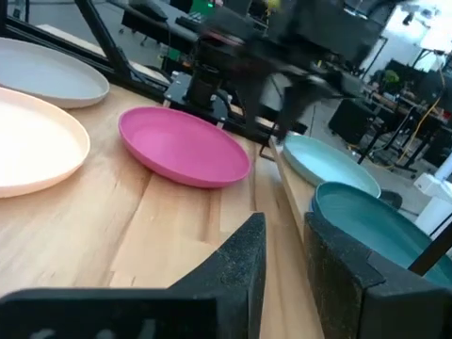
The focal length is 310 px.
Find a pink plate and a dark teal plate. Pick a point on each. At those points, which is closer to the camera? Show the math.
Pink plate: at (182, 147), depth ~ 47.2 cm
Dark teal plate: at (343, 205), depth ~ 40.9 cm
Compare the depths: 40.9 < 47.2
Closer: dark teal plate
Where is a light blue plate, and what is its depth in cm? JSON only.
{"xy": [318, 161], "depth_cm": 54.0}
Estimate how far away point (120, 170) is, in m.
0.362
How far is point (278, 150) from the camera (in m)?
0.519
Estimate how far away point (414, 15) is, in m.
4.027
